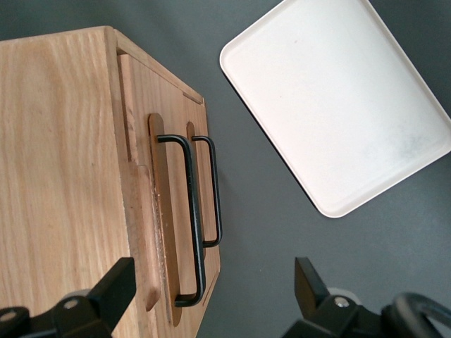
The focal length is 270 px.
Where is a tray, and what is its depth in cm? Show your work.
Location: (320, 72)
Edges: (271, 141), (402, 51)
Size in pixels = √((402 − 271)² + (141 − 51)²) = 159 px
Real size ≈ 26.9 cm
Depth = focal length × real size ÷ size in pixels = 270 × 26.9 ÷ 159 = 45.7 cm
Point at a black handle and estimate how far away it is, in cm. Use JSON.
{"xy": [184, 301], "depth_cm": 26.5}
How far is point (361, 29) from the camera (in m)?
0.468
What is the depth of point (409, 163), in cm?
47.8
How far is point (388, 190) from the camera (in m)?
0.487
